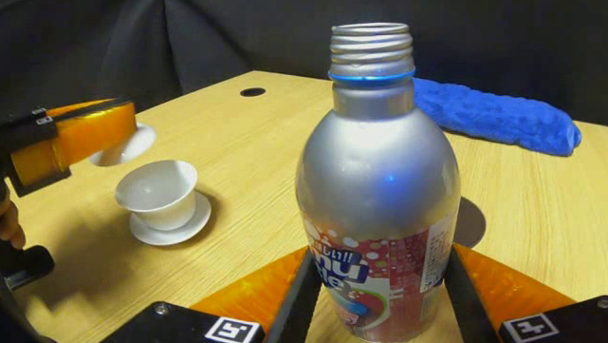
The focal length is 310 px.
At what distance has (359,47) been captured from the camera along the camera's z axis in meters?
0.081

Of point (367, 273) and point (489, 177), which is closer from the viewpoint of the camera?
point (367, 273)

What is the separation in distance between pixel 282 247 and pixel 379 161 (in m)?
0.202

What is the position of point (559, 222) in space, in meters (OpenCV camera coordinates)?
(0.251, 0.076, 0.229)

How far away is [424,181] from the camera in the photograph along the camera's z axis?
0.089m

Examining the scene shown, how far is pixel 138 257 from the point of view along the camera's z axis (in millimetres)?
270

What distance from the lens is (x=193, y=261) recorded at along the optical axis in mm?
266

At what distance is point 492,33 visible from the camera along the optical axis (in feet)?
1.229

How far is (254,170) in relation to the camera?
15.19 inches

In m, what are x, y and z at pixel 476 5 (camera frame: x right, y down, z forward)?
(0.265, -0.295, 0.356)

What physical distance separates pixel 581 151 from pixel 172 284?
543 mm

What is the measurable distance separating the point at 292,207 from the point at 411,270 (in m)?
0.217

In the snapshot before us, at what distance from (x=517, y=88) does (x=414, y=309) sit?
1.607 feet

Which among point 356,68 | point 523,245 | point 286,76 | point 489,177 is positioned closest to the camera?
point 356,68

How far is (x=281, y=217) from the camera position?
305mm

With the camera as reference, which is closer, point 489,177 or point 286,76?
point 489,177

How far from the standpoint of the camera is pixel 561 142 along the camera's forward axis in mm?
314

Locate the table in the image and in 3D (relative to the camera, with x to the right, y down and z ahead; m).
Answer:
(602, 234), at (0.287, 0.095, 0.192)

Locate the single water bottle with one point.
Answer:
[377,186]
